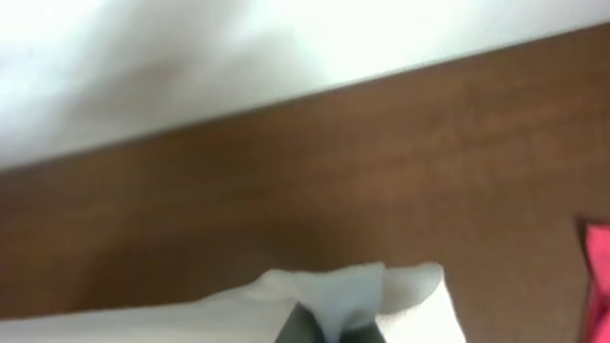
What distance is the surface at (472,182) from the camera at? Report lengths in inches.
It's 17.1 in away.
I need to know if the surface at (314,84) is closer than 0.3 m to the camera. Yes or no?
no
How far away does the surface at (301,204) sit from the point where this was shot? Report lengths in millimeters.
Somewhere near 495 mm.
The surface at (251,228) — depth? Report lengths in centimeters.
The depth is 50.9 cm.
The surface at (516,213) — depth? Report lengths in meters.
0.411 m.
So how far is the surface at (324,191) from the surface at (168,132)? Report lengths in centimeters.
Around 24.6 cm, point to point.
